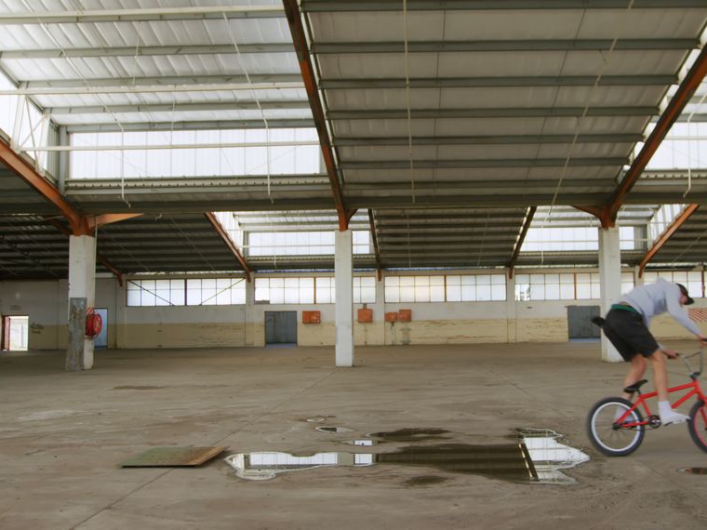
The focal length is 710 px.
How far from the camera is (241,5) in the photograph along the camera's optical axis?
57.3 feet

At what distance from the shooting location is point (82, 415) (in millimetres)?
11235

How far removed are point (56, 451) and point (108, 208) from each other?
16.7 m

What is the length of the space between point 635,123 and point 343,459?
13.6 metres

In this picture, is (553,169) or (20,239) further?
(20,239)

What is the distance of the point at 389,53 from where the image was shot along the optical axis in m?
15.0

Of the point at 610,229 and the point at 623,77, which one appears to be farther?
the point at 610,229

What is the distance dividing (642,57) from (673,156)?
11.2 m

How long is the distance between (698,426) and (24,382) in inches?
646

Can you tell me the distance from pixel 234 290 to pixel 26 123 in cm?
1790

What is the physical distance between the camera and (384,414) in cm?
1049

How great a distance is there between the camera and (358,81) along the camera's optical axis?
628 inches

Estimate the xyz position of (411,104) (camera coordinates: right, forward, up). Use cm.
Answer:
(139, 1683, 382)

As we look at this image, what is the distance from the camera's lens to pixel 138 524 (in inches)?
187

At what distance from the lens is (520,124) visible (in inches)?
689

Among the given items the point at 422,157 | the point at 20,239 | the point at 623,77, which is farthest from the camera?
the point at 20,239

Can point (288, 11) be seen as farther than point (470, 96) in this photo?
No

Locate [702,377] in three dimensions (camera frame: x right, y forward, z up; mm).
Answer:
(7774, 15263, -2518)

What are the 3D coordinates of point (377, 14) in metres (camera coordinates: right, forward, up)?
(0.48, 13.99, 4.94)

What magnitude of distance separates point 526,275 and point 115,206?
22.1 metres

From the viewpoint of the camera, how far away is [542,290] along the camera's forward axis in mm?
37527

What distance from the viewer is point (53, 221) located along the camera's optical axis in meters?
26.6

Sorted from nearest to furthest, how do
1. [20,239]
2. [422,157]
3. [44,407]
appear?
[44,407] → [422,157] → [20,239]
